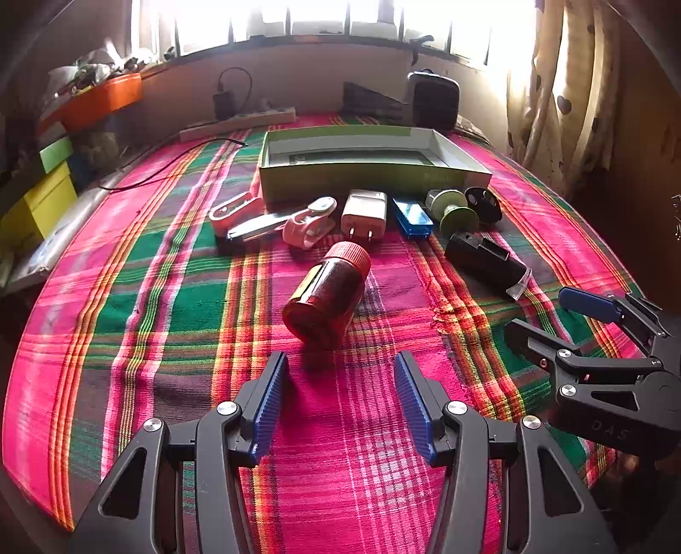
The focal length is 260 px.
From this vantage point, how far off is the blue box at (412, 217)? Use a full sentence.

The distance between the lens and the blue box at (412, 217) is 19.4 cm.

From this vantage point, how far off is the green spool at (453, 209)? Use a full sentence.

The distance between the lens and the green spool at (453, 209) is 18.0 cm.

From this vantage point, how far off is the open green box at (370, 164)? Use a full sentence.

The distance between the lens and the open green box at (370, 164) is 21.3 cm.

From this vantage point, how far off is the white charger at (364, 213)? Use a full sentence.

The distance between the lens and the white charger at (364, 213) is 18.6 cm.

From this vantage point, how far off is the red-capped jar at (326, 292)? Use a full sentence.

The distance between the lens and the red-capped jar at (326, 292) is 12.1 cm.

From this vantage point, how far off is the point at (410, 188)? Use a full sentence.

The distance between the lens and the point at (410, 188) is 23.8 cm.

